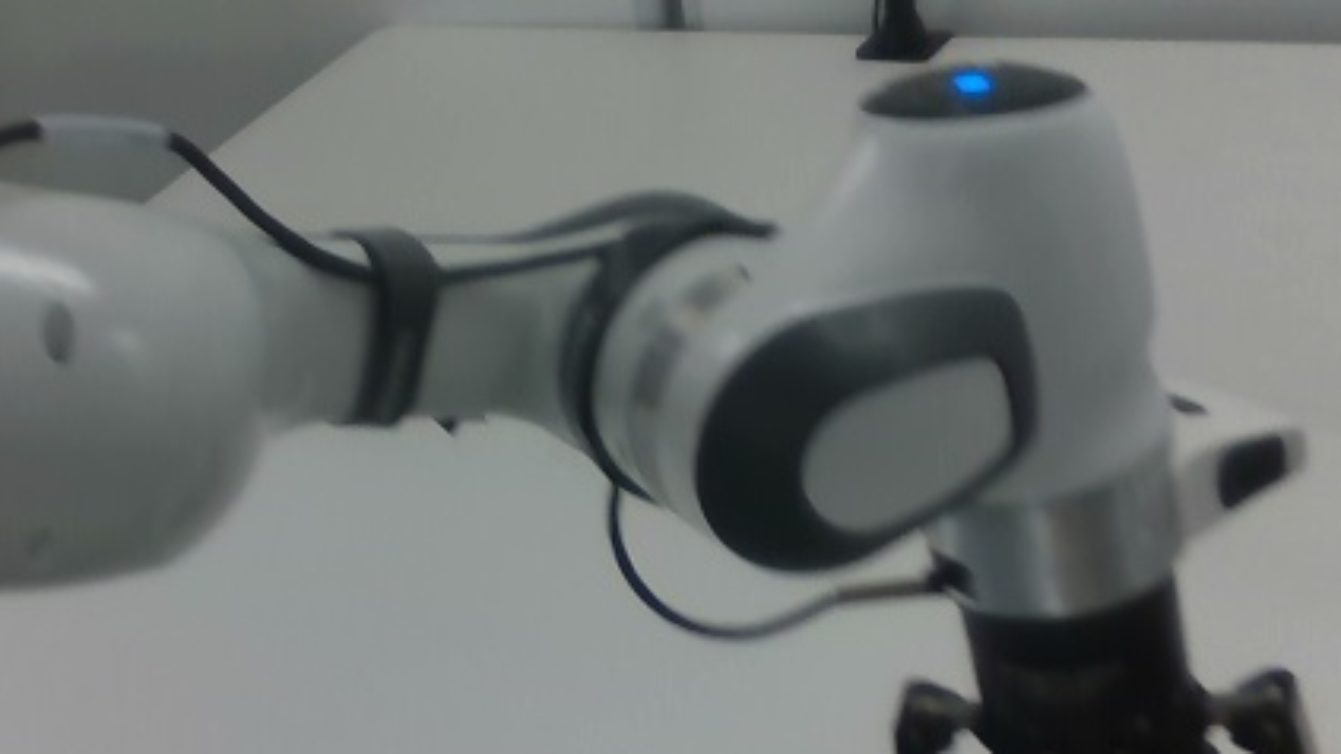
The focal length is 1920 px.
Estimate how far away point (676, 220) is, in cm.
64.3
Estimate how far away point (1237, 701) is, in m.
0.681
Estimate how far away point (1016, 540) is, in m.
0.628
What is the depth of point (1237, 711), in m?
0.680
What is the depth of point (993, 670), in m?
0.676
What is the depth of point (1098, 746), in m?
0.699
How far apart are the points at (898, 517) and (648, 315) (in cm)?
10.0
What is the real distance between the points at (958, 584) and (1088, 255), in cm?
12.9
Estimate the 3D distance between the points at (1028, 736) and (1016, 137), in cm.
24.7
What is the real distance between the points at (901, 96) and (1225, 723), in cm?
26.6
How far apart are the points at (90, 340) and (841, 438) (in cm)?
22.0
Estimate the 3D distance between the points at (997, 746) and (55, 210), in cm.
41.2
